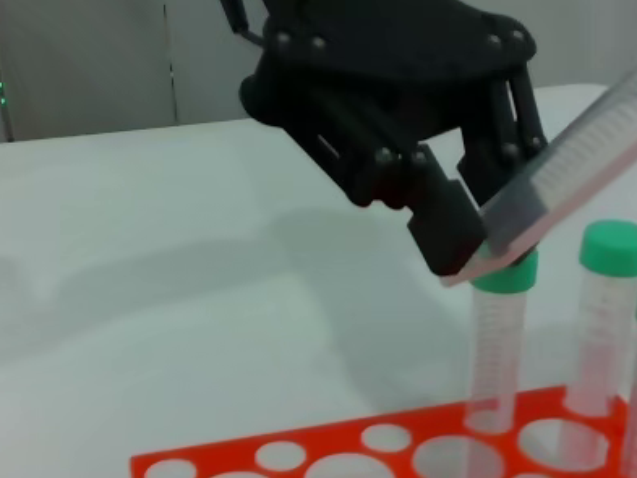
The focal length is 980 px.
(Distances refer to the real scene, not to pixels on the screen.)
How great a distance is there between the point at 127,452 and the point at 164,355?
7.7cm

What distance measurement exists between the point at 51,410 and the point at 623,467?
26.2cm

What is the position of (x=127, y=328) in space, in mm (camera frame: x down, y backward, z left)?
(47, -516, 102)

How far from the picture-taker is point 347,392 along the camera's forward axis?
0.464 metres

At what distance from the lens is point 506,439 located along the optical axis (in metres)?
0.319

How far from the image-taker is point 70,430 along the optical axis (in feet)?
1.436

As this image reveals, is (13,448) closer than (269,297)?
Yes

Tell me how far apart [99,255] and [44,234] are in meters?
0.049

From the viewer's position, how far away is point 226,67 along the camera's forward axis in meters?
1.735

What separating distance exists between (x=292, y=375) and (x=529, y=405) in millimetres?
166

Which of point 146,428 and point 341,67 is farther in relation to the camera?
point 146,428

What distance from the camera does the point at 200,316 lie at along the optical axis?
52.7cm

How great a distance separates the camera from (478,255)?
28.8 cm

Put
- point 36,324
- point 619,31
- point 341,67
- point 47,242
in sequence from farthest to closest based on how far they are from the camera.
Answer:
point 619,31, point 47,242, point 36,324, point 341,67

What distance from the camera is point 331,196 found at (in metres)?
0.670

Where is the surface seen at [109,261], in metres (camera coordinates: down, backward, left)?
(0.014, -0.584, 0.125)

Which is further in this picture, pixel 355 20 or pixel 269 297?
pixel 269 297

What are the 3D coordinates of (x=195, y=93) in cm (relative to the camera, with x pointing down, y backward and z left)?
(-26.1, -176.2, 22.1)

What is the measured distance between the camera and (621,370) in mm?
329

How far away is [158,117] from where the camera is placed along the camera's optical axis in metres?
1.788

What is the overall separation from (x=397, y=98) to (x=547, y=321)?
27.3 cm

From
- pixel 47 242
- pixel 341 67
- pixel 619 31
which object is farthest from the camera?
pixel 619 31

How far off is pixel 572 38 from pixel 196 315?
0.607 metres
